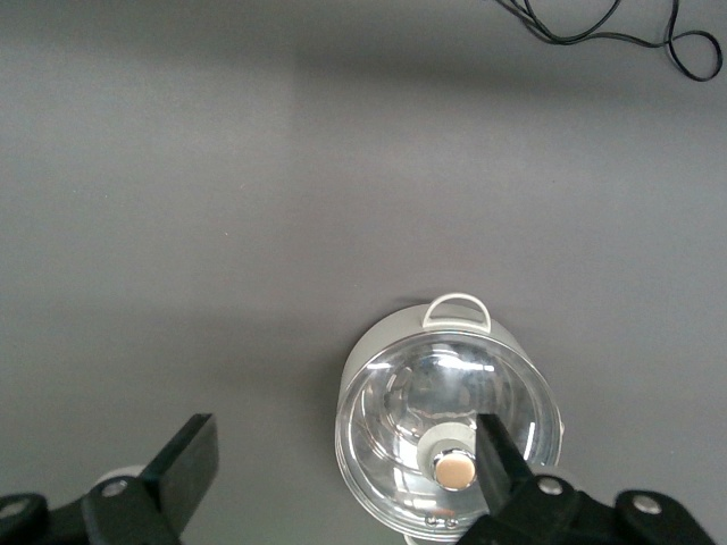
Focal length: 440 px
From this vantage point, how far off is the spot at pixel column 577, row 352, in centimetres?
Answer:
approx. 58.3 centimetres
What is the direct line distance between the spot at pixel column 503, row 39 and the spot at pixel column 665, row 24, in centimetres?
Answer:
approx. 19.1 centimetres
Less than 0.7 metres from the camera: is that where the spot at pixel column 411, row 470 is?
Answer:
yep
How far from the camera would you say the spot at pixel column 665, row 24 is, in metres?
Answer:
approx. 0.521 metres
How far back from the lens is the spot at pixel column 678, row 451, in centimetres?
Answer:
approx. 59.9 centimetres
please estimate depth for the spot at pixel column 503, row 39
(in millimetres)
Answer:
approx. 528 millimetres
